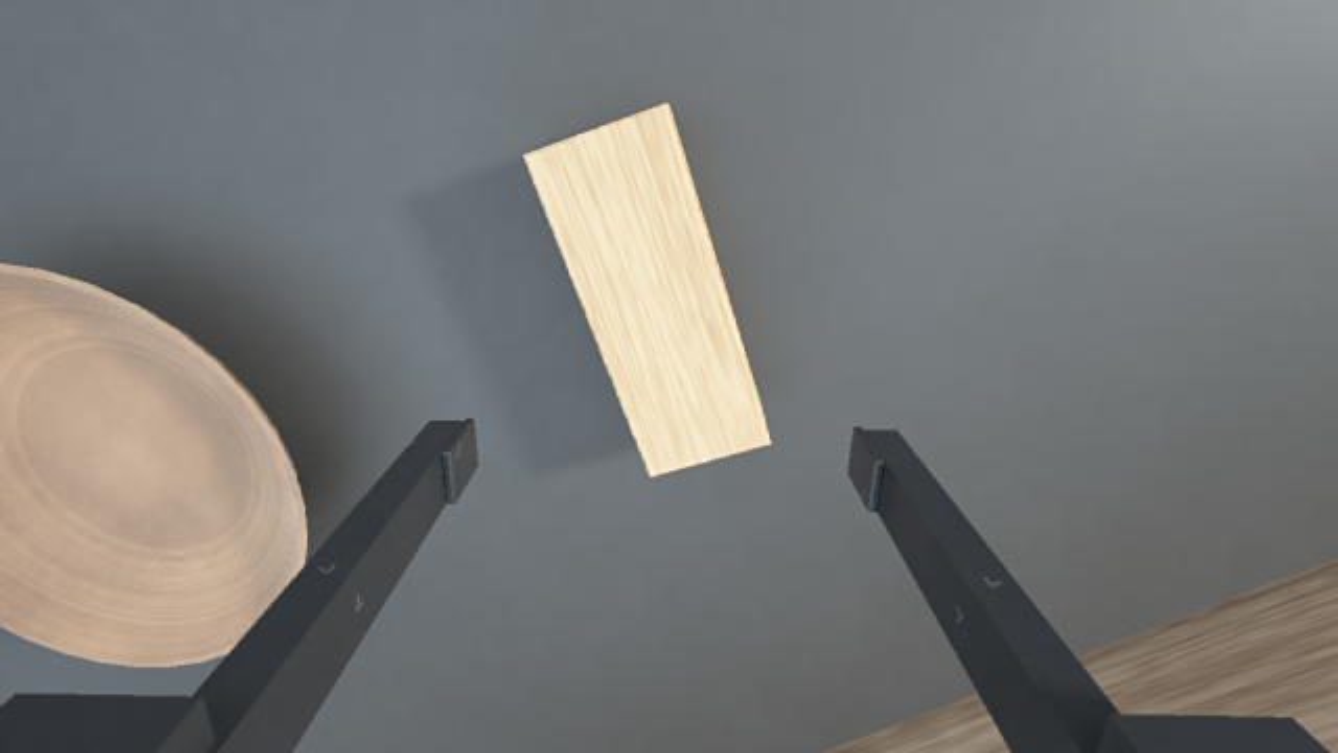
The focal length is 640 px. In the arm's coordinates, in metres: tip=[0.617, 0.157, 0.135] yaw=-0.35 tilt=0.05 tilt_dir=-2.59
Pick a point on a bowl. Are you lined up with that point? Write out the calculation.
Bowl: pixel (132, 482)
Going straight down, the gripper lands at: (673, 320)
Gap right in the image ≈ -0.234 m
Gap up in the image ≈ -0.090 m
Image right, in the arm's axes = (cos(yaw), sin(yaw)) = (cos(-0.35), sin(-0.35)) = (0.939, -0.343)
Image up, in the arm's axes = (-sin(yaw), cos(yaw)) = (0.343, 0.939)
Move = gap right × image right + gap up × image up = -0.234 × (0.939, -0.343) + (-0.090) × (0.343, 0.939) = (-0.251, -0.004) m
Target = tip + move = (0.617, 0.157) + (-0.251, -0.004) = (0.366, 0.153) m
Distance to move = √((-0.251)² + (-0.004)²) = 0.251 m
Lined up (within 0.02 m)? 0.251 ≥ 0.02, so no
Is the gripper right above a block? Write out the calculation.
Block: pixel (651, 289)
Going straight down, the gripper lands at: (673, 320)
Gap right in the image ≈ -0.007 m
Gap up in the image ≈ 0.010 m
Image right, in the arm's axes = (cos(yaw), sin(yaw)) = (cos(-0.35), sin(-0.35)) = (0.939, -0.343)
Image up, in the arm's axes = (-sin(yaw), cos(yaw)) = (0.343, 0.939)
Move = gap right × image right + gap up × image up = -0.007 × (0.939, -0.343) + 0.010 × (0.343, 0.939) = (-0.003, 0.012) m
Target = tip + move = (0.617, 0.157) + (-0.003, 0.012) = (0.614, 0.169) m
Distance to move = √((-0.003)² + 0.012²) = 0.012 m
Lined up (within 0.02 m)? 0.012 < 0.02, so yes
